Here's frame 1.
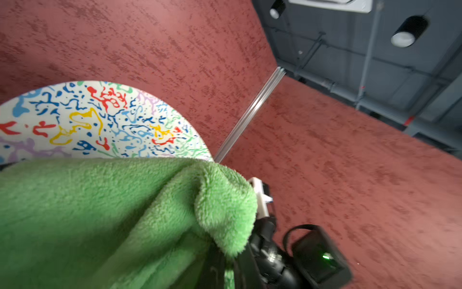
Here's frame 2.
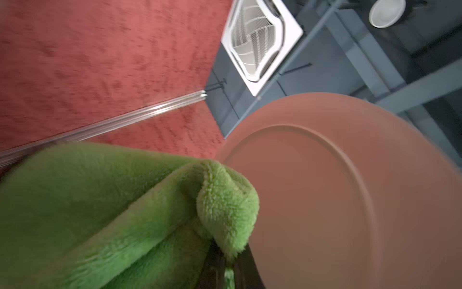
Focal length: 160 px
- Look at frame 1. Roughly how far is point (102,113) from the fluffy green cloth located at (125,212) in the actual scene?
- about 6.1 in
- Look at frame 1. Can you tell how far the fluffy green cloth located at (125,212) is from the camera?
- about 3.0 in
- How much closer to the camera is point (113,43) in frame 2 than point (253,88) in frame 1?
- 13.4 in
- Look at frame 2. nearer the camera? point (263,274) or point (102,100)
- point (263,274)
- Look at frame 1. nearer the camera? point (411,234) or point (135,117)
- point (135,117)
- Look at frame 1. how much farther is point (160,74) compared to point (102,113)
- about 11.1 in
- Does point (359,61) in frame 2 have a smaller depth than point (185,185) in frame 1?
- no
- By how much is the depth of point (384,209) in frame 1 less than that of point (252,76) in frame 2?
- 64.4 in
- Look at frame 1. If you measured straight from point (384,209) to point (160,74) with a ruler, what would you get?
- about 30.4 in
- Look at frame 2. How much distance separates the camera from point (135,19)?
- about 15.3 in
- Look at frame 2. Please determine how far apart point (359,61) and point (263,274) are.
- about 75.8 in
